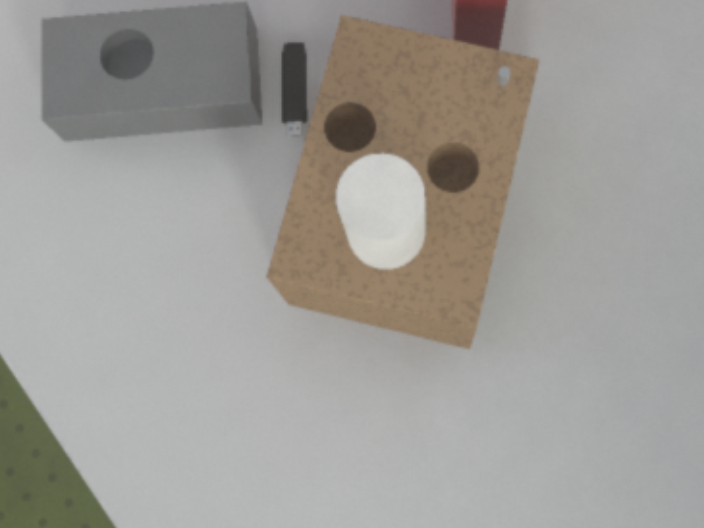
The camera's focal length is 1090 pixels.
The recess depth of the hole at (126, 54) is 1.3 centimetres.
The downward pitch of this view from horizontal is 78°.
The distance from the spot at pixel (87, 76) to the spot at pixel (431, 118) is 16.8 centimetres.
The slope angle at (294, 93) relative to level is 1°.
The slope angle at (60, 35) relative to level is 0°.
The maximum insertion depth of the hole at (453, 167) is 2.0 centimetres.
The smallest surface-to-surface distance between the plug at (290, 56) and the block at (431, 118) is 1.5 centimetres.
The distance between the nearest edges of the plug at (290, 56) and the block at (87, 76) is 1.0 centimetres.
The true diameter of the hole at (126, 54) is 2.5 centimetres.
